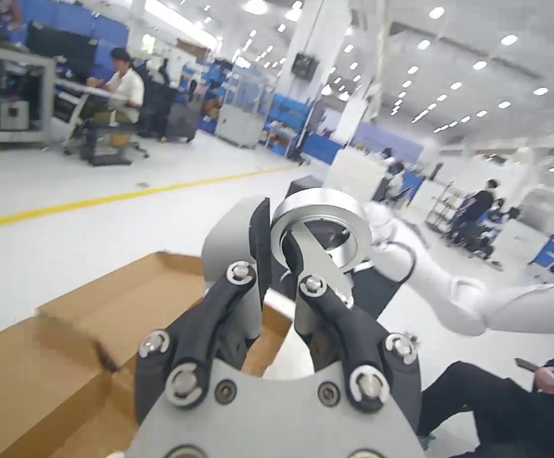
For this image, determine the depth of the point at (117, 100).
2772 mm
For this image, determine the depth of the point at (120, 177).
2567 mm
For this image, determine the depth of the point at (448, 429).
1330 mm
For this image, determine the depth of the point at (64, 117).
2531 mm
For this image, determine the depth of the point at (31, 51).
2197 mm
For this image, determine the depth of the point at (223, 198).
3126 mm
